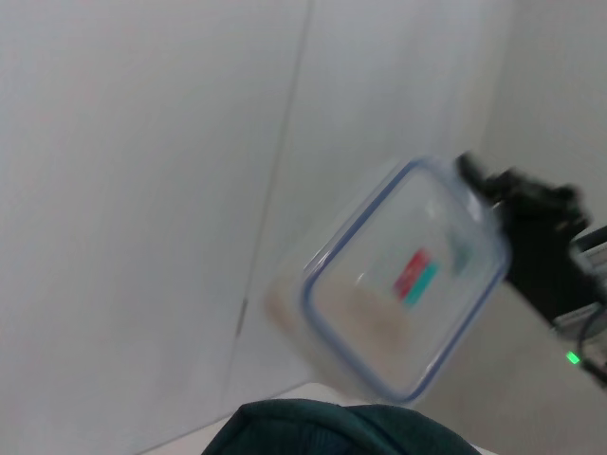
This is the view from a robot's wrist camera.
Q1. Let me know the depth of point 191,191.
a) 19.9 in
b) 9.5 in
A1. a

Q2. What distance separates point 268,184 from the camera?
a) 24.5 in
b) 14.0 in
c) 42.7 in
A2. a

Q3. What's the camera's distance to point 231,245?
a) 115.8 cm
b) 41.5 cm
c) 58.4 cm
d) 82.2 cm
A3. c

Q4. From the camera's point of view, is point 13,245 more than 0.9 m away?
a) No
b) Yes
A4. a

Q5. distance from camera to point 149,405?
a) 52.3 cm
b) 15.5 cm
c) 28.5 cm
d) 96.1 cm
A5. a

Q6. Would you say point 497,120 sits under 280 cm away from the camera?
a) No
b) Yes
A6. b

